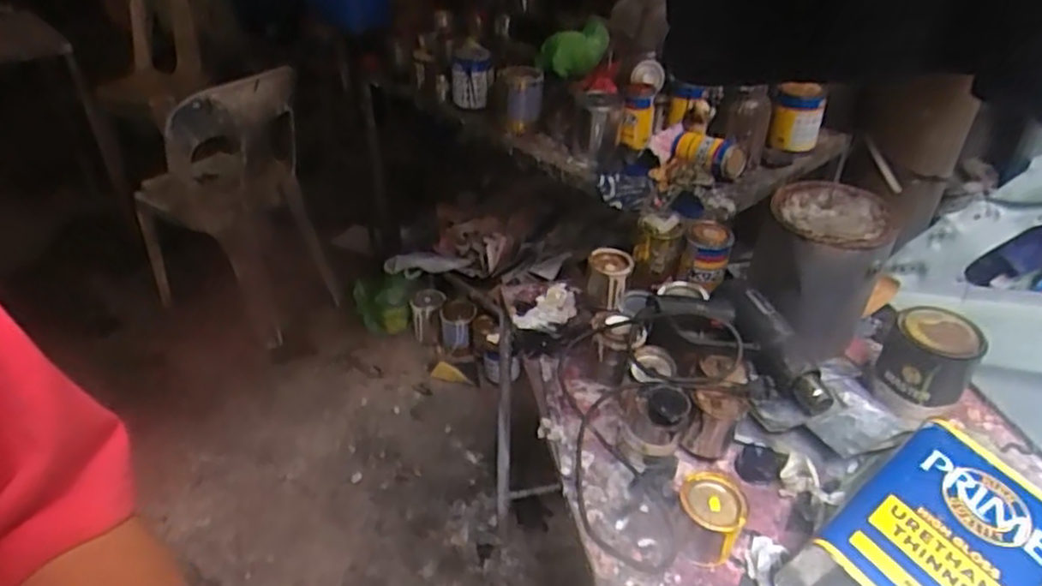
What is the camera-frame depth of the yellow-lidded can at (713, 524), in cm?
75.8
